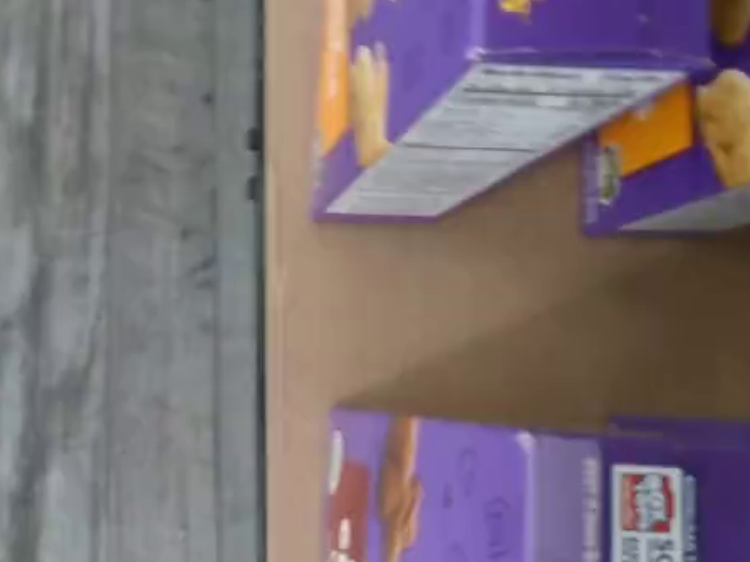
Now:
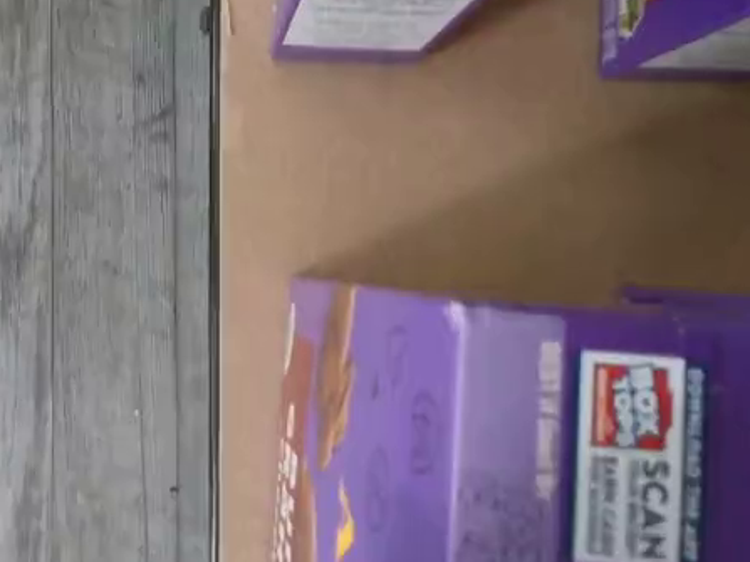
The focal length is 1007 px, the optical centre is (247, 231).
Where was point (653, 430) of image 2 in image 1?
[662, 518]
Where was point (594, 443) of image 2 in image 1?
[623, 529]
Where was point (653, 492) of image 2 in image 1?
[663, 561]
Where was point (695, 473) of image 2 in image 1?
[691, 548]
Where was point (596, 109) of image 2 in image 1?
[583, 264]
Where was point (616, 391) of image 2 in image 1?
[636, 492]
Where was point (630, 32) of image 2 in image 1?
[608, 201]
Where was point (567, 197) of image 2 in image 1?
[564, 338]
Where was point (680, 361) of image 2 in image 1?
[678, 471]
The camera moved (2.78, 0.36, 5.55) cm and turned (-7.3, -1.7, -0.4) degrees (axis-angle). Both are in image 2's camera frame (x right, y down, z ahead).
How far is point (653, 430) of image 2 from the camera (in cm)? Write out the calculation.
In image 1: (662, 518)
Lens distortion: small
With the camera's turn undone = (662, 518) rotated by (7.3, 1.7, 0.4) degrees = (684, 389)
Parallax in y = 389 - 430 = -41 px
Pixels from centre = 389 - 231 = 158 px
Depth = (focal length * move down - pixels from centre * move ahead) / parallax = (1007 * 0.36 - 158 * 5.55) / (-41) = (362.52 - 876.9) / (-41) = -514.38 / (-41) = 12.5 cm
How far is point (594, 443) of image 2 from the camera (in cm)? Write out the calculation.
In image 1: (623, 529)
Lens distortion: small
With the camera's turn undone = (623, 529) rotated by (7.3, 1.7, 0.4) degrees = (644, 399)
Parallax in x = 644 - 594 = 50 px
Pixels from centre = 644 - 247 = 397 px
Depth = (focal length * move right - pixels from centre * move ahead) / parallax = (1007 * 2.78 - 397 * 5.55) / 50 = (2799.46 - 2203.35) / 50 = 596.11 / 50 = 11.9 cm
